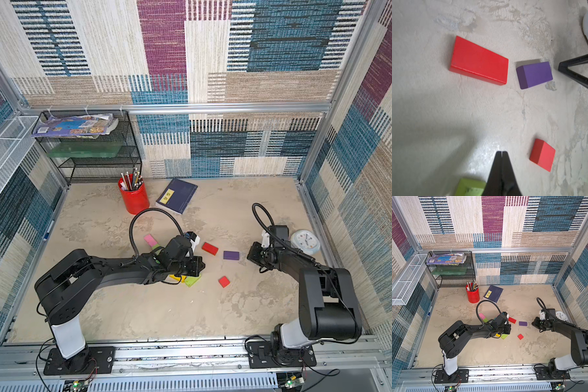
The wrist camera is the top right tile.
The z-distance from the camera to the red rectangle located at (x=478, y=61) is 10.5 cm.
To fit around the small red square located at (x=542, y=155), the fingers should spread 3.5 cm.
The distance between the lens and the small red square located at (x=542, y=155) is 14.7 cm.
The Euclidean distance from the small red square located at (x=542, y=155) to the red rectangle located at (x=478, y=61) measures 13.7 cm.
